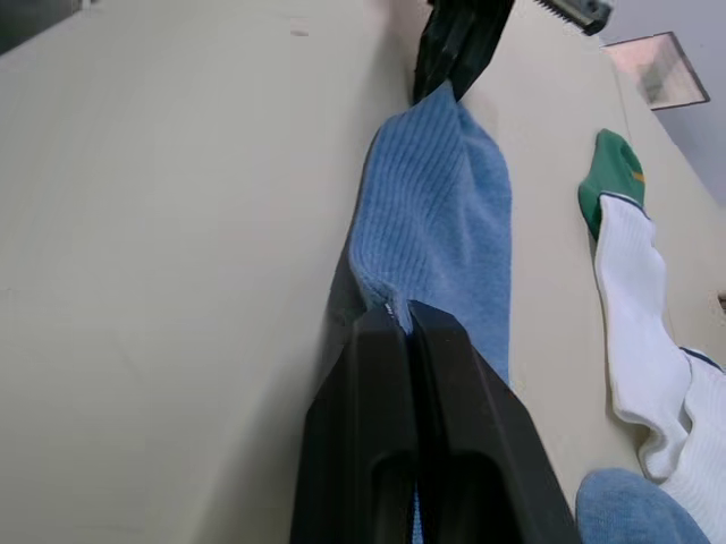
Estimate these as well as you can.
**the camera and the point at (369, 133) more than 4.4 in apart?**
Yes

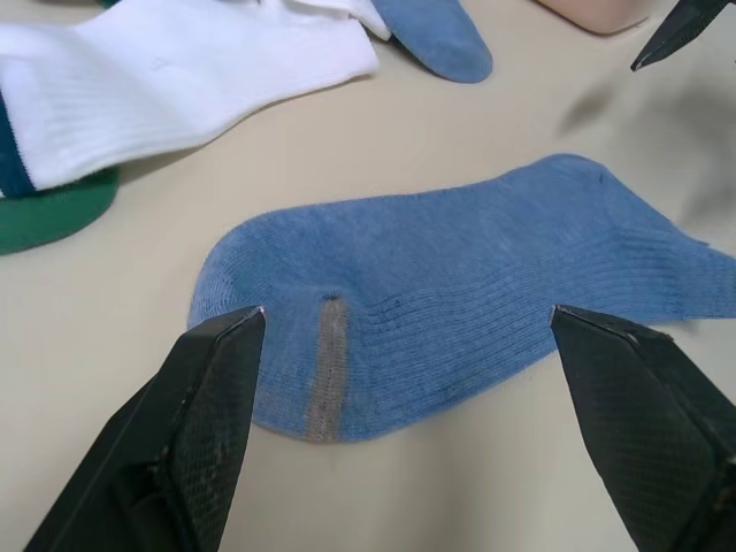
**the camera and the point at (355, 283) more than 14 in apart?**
No

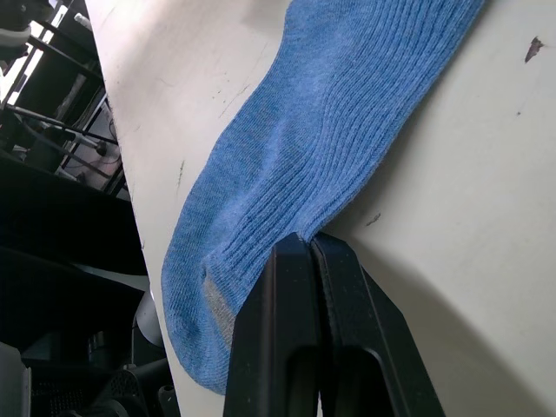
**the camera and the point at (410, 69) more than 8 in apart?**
No

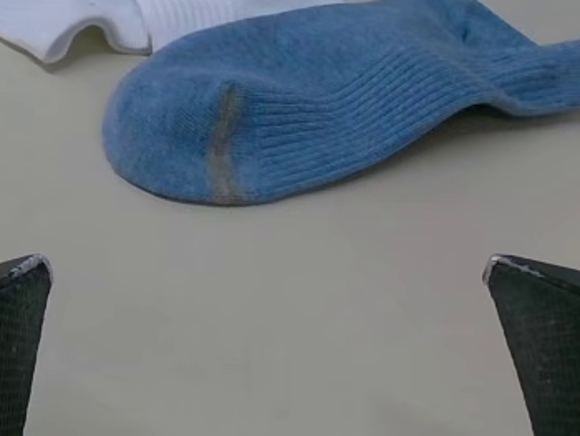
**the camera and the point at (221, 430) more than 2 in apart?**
Yes

